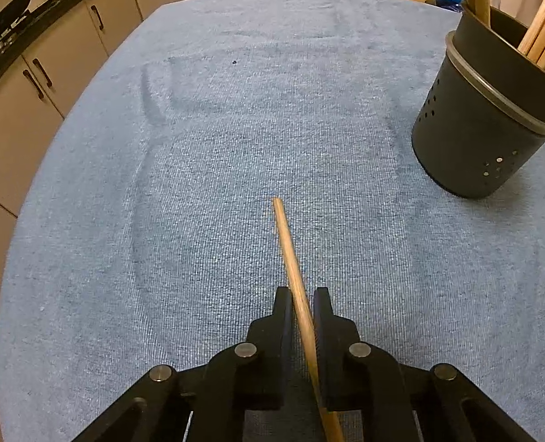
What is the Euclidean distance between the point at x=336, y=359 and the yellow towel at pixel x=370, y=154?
I can't spot any yellow towel.
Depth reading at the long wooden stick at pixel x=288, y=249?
0.139 meters.
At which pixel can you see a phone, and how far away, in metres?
I don't see the phone anywhere in the frame.
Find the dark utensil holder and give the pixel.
x=484, y=136
